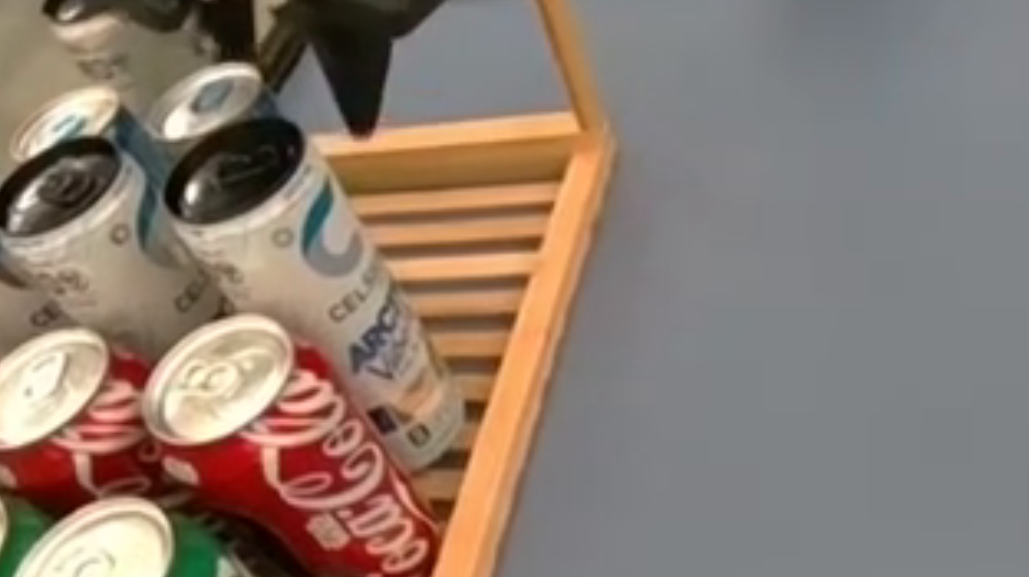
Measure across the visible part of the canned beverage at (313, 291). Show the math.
Real size ~ 14.9 cm
Opposite edges: (209, 135), (429, 464)
Size in the image = sqrt((429 - 209)**2 + (464 - 135)**2) = 396 px
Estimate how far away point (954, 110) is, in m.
0.530
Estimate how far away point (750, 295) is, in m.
0.484
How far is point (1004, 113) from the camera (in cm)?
51.9
